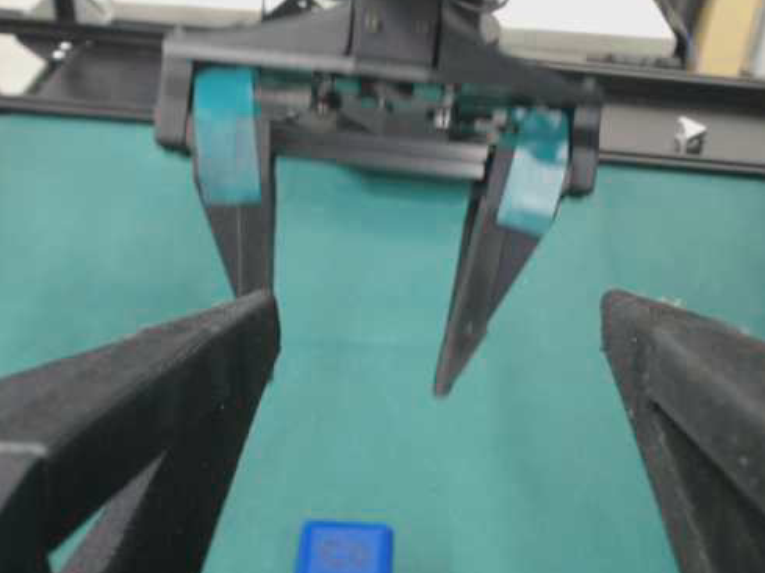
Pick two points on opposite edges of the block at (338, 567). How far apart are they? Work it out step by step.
Physical size: about 3.8 cm
Edge pixels: (296, 567), (391, 567)
Size in the image = 391 - 296 = 95 px
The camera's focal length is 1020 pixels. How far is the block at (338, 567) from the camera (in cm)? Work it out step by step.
Depth = focal length * physical size / size in the image = 1020 * 3.8 / 95 = 40.8 cm
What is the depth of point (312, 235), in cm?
67.0
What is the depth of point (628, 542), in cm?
49.6
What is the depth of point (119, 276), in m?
0.61
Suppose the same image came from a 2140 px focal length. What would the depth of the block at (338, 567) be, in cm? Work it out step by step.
Depth = focal length * physical size / size in the image = 2140 * 3.8 / 95 = 85.6 cm
